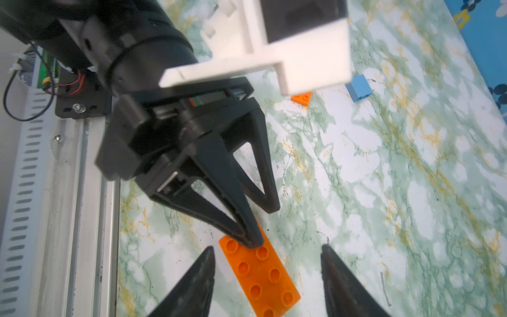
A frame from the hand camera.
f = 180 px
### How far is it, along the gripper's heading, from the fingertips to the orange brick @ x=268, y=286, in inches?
0.3 inches.

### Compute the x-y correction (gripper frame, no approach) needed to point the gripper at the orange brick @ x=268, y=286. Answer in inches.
Left by 0.1 inches and down by 1.6 inches.

